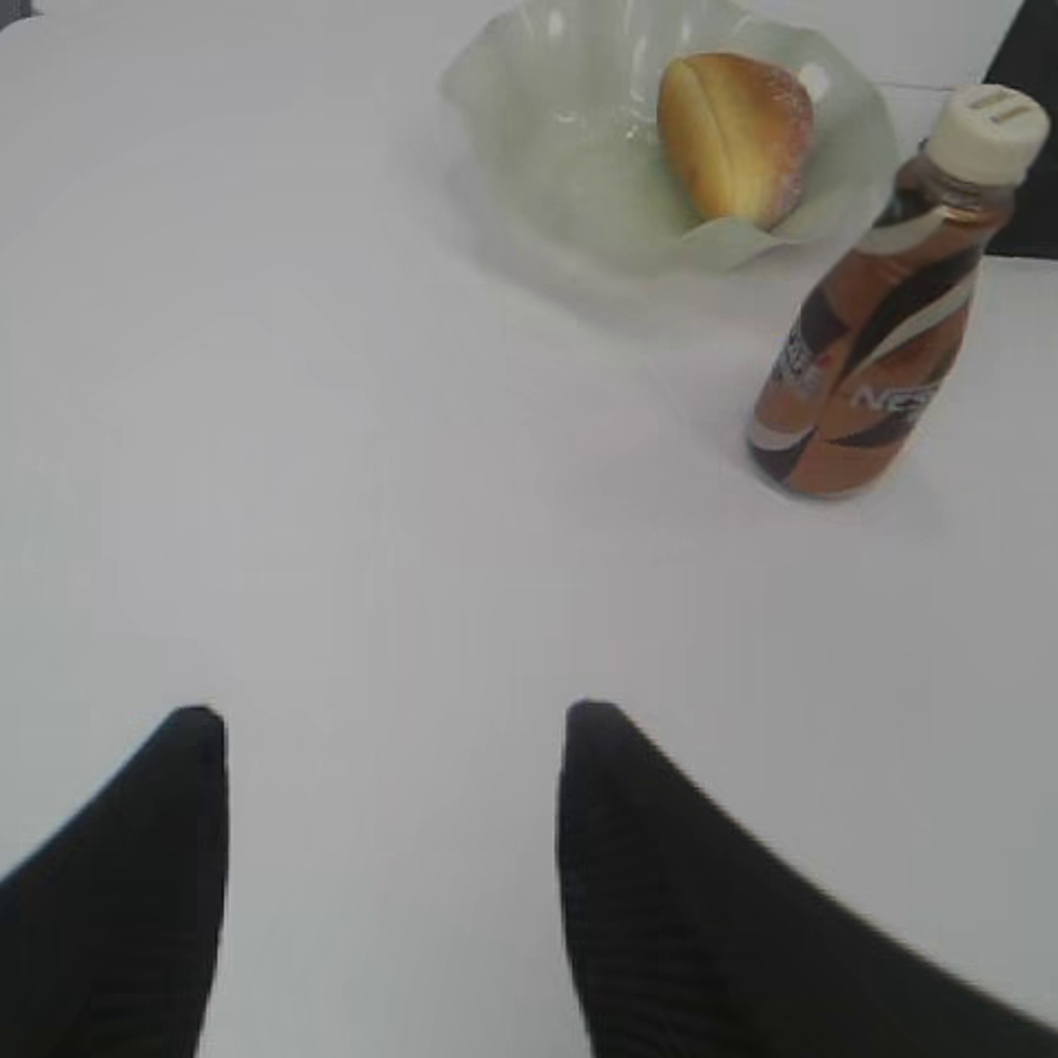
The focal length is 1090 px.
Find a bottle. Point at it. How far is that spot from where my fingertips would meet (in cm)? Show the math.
Where the fingertips would meet: pixel (397, 782), depth ≈ 12.0 cm
Bottle: pixel (866, 360), depth ≈ 39.3 cm
Ahead = object depth - fingertip depth = 39.3 - 12.0 = 27.3 cm
Right of the fingertips ≈ 17.3 cm
Down from the fingertips ≈ -8.0 cm
Distance = √(ahead² + right² + down²) = √(27.3² + 17.3² + (-8.0)²) = 33.3 cm
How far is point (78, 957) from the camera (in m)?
0.073
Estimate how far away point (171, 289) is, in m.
0.516
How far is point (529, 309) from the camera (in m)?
0.515
